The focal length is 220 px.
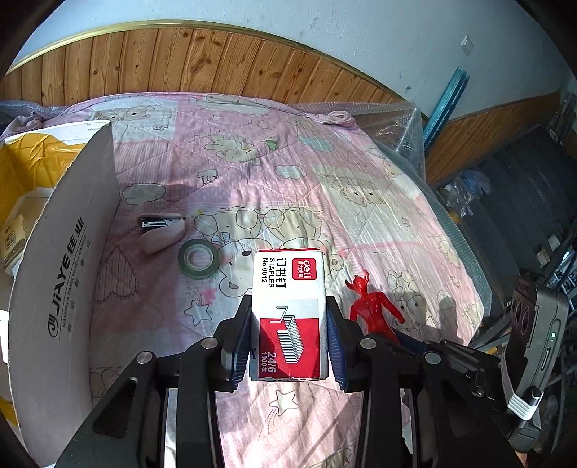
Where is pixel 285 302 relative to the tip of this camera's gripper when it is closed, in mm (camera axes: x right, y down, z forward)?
(-1, -6, -24)

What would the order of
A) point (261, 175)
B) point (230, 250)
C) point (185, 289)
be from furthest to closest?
1. point (261, 175)
2. point (230, 250)
3. point (185, 289)

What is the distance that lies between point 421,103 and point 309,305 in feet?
3.541

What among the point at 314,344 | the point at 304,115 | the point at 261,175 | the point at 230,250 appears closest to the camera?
the point at 314,344

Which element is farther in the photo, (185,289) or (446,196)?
(446,196)

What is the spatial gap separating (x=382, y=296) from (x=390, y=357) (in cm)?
11.9

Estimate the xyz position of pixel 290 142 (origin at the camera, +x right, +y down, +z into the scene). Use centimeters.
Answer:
(0.4, -24.1, 48.7)

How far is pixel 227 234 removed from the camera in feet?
0.905

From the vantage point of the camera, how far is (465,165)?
1.325 m

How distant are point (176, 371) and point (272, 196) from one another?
30.9cm

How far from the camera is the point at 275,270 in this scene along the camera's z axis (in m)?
0.115

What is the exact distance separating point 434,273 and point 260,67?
2.263ft

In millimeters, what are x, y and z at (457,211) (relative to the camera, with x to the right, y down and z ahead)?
(1233, -242, 1264)

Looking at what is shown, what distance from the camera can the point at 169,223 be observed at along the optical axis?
0.232 m

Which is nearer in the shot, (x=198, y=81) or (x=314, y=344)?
(x=314, y=344)

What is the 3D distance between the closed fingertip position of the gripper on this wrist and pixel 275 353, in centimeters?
3.9

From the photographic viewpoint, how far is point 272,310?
10.5 centimetres

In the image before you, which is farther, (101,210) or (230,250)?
(230,250)

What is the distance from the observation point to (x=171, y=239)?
8.99 inches

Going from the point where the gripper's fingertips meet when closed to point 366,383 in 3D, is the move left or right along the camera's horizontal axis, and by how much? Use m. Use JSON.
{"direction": "right", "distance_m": 0.028}

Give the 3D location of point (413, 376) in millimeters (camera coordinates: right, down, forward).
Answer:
(47, 50, 62)

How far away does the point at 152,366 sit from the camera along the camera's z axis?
60 mm

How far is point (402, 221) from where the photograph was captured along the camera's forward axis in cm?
47.3

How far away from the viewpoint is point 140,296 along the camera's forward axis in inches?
7.36

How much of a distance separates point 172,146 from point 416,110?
0.953 m

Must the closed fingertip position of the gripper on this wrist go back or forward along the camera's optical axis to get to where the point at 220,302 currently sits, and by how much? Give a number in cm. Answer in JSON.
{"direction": "forward", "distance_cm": 9.1}

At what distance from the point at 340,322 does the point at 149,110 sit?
1.891 ft
